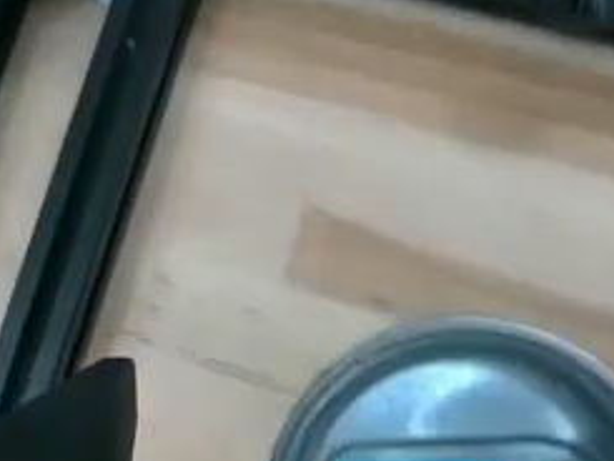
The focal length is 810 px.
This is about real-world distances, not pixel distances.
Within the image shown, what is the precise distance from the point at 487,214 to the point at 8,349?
143mm

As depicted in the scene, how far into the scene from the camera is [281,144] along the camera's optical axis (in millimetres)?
248

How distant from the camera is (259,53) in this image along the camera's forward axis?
253 mm

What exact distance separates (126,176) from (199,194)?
0.023m

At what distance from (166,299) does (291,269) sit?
1.54 inches

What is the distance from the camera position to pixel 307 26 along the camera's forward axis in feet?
0.830

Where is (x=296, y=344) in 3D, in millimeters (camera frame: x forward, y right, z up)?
(239, -3, -34)

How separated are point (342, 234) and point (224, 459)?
2.95 inches

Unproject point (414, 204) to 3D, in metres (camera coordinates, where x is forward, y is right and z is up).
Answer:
(0.242, 0.032, 0.008)

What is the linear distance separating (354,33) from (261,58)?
0.097ft

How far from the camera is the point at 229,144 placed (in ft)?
0.819

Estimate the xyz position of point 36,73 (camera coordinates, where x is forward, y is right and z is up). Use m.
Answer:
(0.257, -0.086, 0.050)

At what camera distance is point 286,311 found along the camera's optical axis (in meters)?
0.240

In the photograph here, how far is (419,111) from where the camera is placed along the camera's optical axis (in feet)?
0.807

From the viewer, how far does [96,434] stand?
0.086 m

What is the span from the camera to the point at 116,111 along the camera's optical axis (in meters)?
0.238

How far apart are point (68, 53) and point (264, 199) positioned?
0.079m

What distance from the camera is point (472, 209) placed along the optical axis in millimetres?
240
